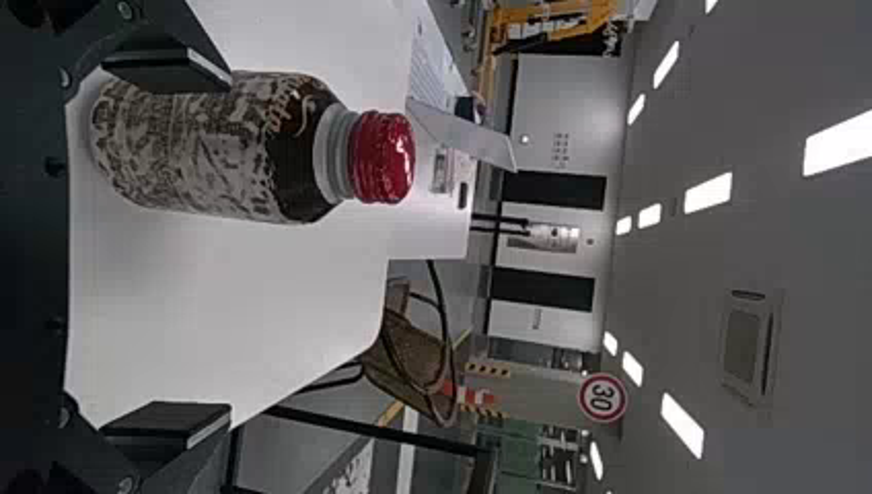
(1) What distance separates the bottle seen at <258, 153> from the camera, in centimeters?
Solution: Looks like 16.8 cm.
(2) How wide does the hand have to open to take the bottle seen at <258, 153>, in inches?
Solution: 2.3 in
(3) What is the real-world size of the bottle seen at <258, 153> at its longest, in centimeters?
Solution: It's about 13.3 cm long.
